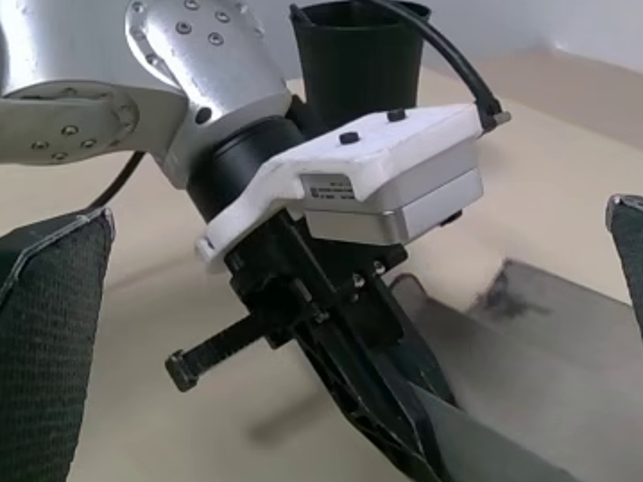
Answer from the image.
- more remote of the point at 289,242 and the point at 4,370: The point at 289,242
- 3D dist the point at 289,242 to the point at 4,370: 16.1 cm
- the point at 267,456 depth value: 25.5 cm
